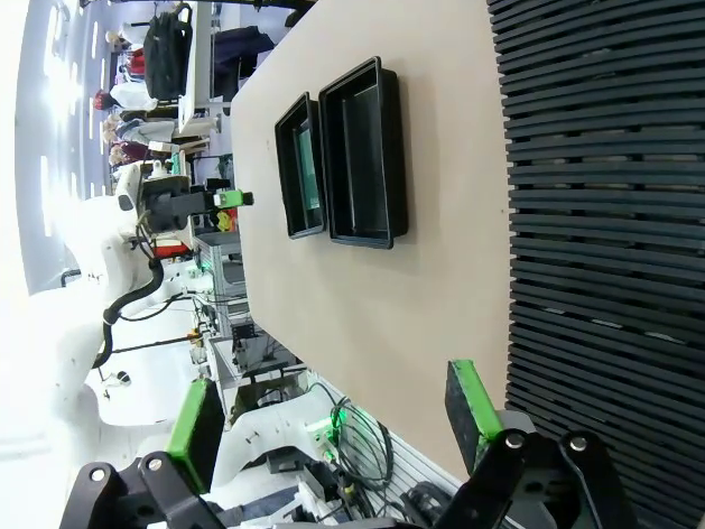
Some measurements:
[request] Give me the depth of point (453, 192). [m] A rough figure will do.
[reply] Maybe 0.34 metres.
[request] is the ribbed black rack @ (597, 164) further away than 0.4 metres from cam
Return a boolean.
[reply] False
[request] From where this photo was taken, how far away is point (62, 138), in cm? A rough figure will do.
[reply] It's 428 centimetres away.
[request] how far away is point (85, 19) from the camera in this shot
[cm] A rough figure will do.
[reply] About 458 centimetres from the camera.
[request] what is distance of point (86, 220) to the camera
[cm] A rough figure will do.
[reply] Estimated at 55 centimetres.
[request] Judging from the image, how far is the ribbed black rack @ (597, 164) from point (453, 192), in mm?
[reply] About 151 millimetres apart.
